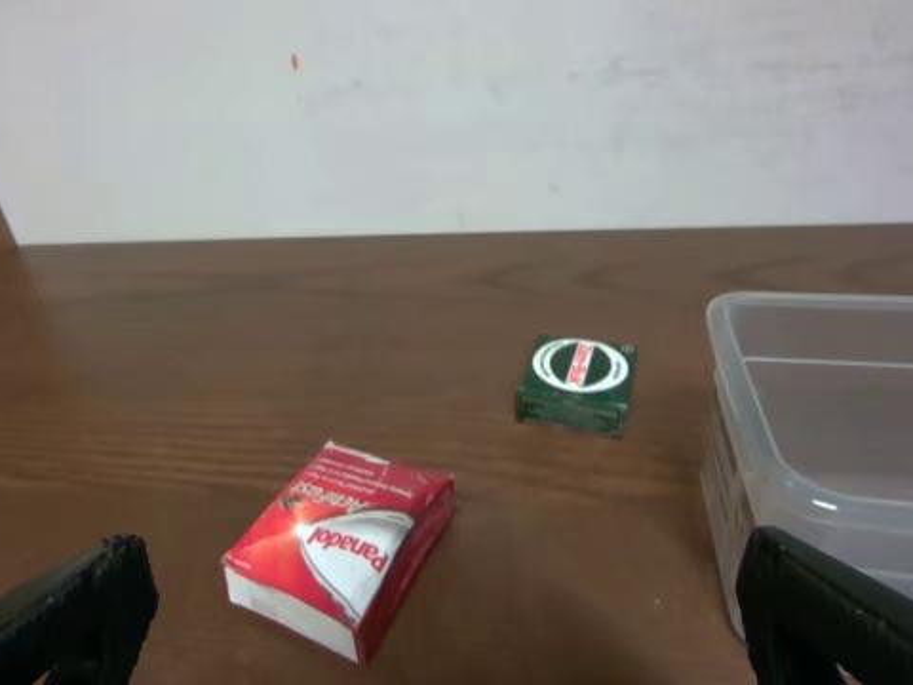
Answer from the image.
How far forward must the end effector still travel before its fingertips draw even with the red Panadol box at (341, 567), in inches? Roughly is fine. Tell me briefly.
4 inches more.
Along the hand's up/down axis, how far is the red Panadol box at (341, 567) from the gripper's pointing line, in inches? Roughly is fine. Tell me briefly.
5 inches down in the tool frame.
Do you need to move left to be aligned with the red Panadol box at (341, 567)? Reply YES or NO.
YES
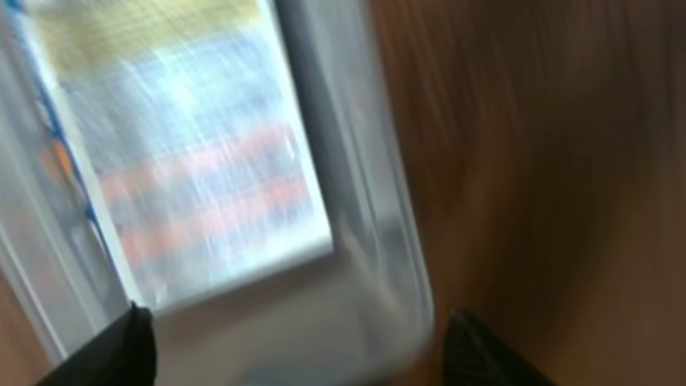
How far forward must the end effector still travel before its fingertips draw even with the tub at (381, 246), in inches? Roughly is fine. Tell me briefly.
8 inches more.
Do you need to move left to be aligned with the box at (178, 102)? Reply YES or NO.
YES
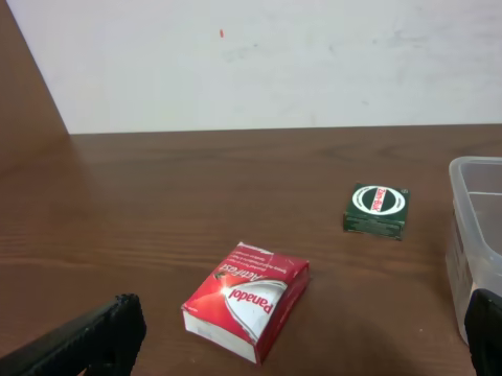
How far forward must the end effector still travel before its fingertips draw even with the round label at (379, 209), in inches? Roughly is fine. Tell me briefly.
9 inches more.
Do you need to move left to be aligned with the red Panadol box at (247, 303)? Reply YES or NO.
YES
